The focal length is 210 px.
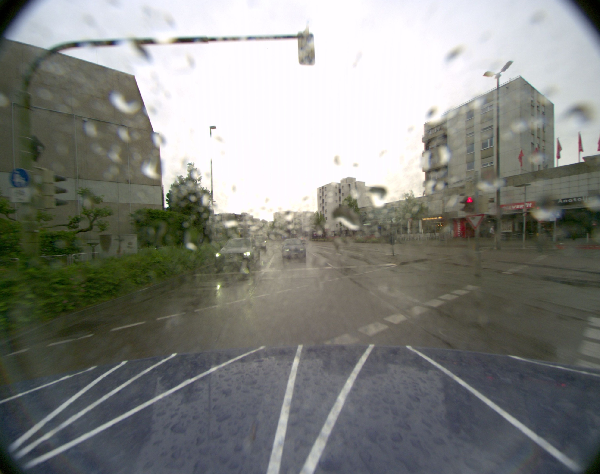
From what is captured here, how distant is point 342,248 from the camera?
23165mm

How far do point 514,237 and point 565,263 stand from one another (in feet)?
74.3

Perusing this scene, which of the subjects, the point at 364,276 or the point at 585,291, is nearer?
the point at 364,276

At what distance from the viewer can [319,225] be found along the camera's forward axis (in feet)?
209

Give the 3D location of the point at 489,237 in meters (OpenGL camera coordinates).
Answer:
(25.13, 0.25, -28.07)

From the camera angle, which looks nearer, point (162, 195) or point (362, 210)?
point (162, 195)

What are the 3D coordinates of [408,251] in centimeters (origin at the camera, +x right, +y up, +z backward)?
(871, -102, -1713)

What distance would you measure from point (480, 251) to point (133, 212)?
2725 centimetres

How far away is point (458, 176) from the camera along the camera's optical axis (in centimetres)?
3823

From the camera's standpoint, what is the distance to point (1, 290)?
370 cm

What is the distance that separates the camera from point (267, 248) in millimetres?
26798

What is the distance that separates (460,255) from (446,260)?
3.20 meters

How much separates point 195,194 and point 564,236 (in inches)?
1746

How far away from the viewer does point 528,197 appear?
81.4 feet

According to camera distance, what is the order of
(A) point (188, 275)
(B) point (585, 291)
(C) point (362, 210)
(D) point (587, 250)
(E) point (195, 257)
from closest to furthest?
(A) point (188, 275), (E) point (195, 257), (D) point (587, 250), (B) point (585, 291), (C) point (362, 210)

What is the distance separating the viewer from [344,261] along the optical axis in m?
13.3

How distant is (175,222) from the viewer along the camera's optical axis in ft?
60.1

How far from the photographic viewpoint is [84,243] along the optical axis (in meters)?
10.4

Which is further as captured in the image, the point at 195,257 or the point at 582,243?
the point at 582,243

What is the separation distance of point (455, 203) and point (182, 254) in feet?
120

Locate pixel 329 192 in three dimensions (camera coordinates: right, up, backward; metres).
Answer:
(10.13, 17.00, -76.10)

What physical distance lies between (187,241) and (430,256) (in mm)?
20923

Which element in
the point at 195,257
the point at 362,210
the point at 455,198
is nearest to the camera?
the point at 195,257
